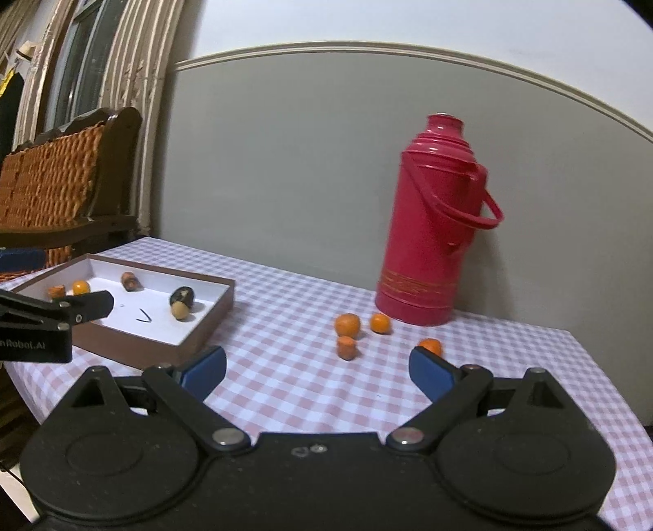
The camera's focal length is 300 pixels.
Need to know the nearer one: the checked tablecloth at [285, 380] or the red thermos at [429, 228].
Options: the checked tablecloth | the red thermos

the checked tablecloth

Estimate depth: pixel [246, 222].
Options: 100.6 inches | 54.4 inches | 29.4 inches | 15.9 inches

29.4 inches

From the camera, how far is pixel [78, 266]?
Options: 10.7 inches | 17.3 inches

17.3 inches

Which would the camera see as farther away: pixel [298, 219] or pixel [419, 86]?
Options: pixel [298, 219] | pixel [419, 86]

pixel [298, 219]

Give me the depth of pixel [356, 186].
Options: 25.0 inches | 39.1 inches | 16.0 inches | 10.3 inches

25.0 inches

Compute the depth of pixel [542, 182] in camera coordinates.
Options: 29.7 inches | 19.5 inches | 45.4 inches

19.5 inches

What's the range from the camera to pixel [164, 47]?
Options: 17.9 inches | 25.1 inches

25.1 inches

